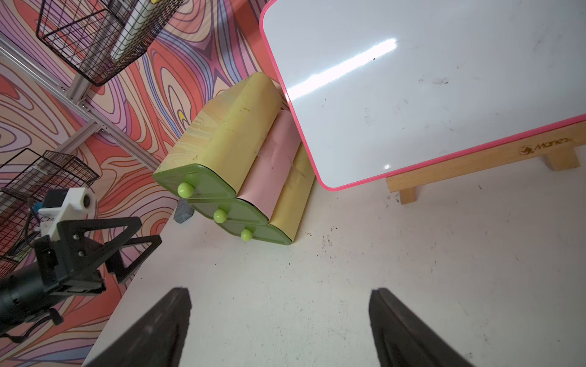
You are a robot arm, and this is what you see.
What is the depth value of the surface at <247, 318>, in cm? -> 35.5 cm
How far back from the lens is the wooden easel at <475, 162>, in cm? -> 24.5 cm
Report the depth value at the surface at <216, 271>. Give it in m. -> 0.475 m
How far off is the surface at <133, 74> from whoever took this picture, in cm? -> 57.1 cm
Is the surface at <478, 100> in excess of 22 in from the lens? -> no
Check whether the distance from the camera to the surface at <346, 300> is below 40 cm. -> yes
